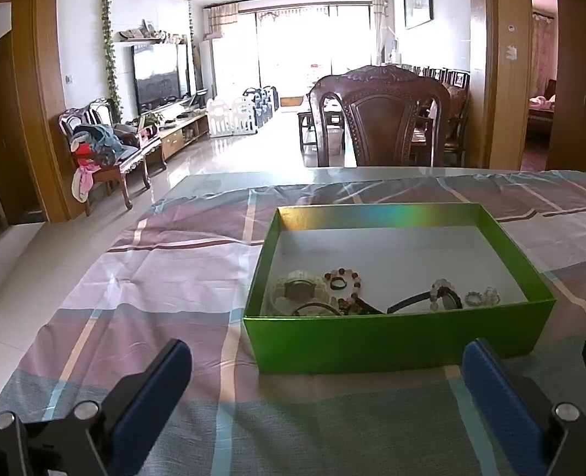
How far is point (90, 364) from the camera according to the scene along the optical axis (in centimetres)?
31.1

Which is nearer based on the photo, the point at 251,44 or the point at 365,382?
the point at 365,382

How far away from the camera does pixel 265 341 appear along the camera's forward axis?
0.886 ft

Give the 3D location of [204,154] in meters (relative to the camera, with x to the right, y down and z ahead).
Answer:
(-1.107, -1.034, 4.015)

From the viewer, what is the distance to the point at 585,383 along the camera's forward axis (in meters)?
0.21

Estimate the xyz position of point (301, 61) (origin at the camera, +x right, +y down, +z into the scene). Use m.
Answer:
(0.085, -3.104, 5.360)

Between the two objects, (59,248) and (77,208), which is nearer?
(59,248)

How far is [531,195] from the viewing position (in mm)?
583

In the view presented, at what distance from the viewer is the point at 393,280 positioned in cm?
39.2

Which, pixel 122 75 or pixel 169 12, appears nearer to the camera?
pixel 122 75

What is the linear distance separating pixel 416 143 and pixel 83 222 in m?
2.93

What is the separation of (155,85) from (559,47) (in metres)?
4.89

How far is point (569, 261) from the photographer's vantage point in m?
0.38

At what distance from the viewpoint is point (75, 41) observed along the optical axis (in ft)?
8.17

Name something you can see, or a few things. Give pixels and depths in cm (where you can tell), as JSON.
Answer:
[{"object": "green open box", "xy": [396, 342], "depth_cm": 25.8}, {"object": "dark wooden chair", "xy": [380, 122], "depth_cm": 100.0}, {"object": "checked tablecloth", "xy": [325, 472], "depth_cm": 20.5}, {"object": "pale watch", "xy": [295, 290], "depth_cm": 35.9}, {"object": "dark bead bracelet", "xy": [344, 278]}]

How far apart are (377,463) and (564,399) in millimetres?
187

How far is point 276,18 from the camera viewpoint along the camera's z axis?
5.05 m

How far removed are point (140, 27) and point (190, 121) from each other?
158.2cm
